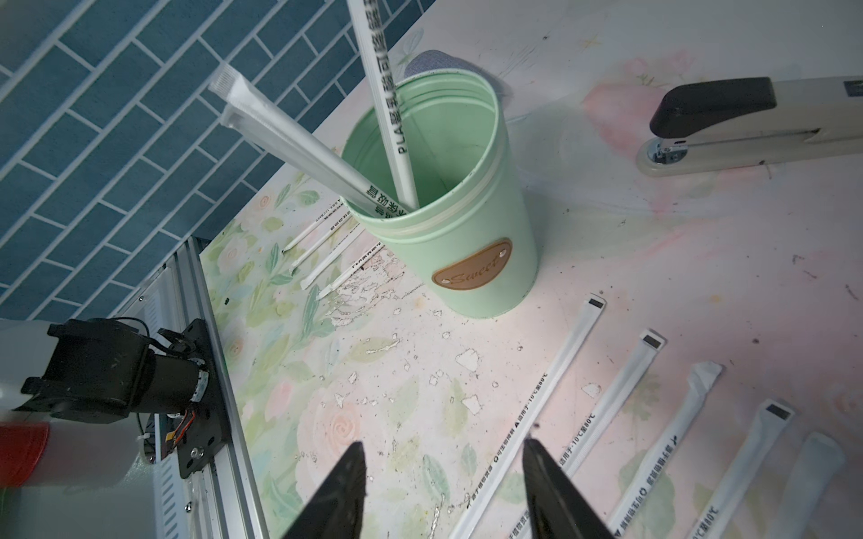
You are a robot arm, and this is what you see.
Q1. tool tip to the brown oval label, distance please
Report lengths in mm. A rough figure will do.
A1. About 130 millimetres

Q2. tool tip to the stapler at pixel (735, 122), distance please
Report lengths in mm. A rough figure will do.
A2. About 292 millimetres

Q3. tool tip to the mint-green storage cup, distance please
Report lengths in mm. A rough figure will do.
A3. About 114 millimetres

